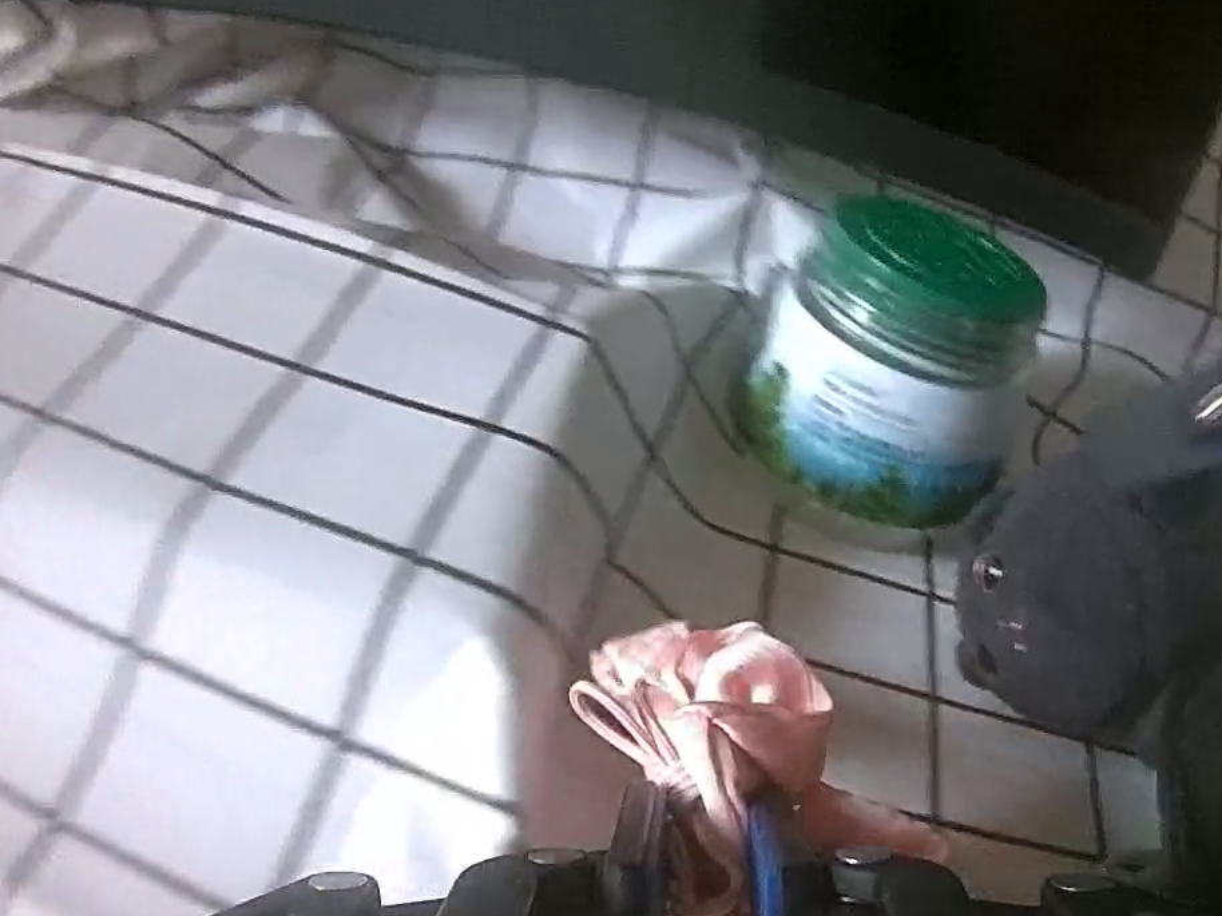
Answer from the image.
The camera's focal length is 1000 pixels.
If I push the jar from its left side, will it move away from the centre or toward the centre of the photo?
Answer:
Away from the centre.
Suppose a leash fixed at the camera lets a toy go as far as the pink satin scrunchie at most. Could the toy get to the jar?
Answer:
No.
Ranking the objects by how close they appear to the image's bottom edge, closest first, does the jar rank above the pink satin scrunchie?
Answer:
No.
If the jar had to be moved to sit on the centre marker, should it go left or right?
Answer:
Left.
